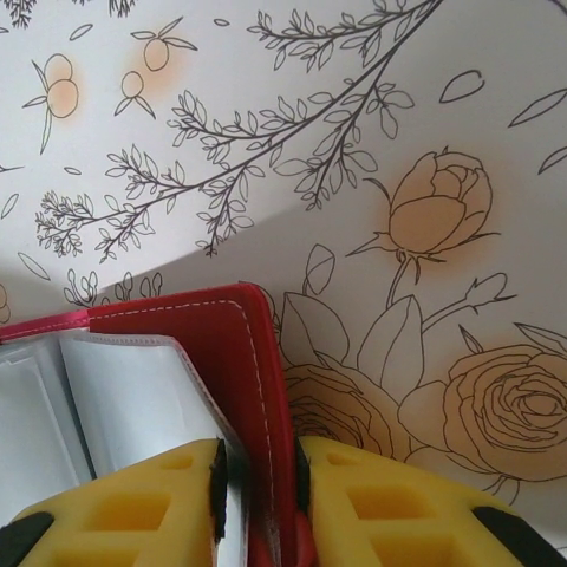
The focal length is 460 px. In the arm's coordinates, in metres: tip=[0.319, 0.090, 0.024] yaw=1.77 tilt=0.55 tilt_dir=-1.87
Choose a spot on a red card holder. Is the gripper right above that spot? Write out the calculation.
Red card holder: at (222, 327)
Spot straight below the gripper: (260, 458)
Error right in the image ~ -0.009 m
Error up in the image ~ 0.025 m
Image right, in the arm's axes = (cos(yaw), sin(yaw)) = (cos(1.77), sin(1.77)) = (-0.198, 0.980)
Image up, in the arm's axes = (-sin(yaw), cos(yaw)) = (-0.980, -0.198)
Move = error right * image right + error up * image up = -0.009 * (-0.198, 0.980) + 0.025 * (-0.980, -0.198) = (-0.023, -0.014) m
Target = tip + move = (0.319, 0.090) + (-0.023, -0.014) = (0.296, 0.076) m
Distance to move = sqrt((-0.023)**2 + (-0.014)**2) = 0.027 m
Lined up (within 0.02 m)? 0.027 >= 0.02, so no
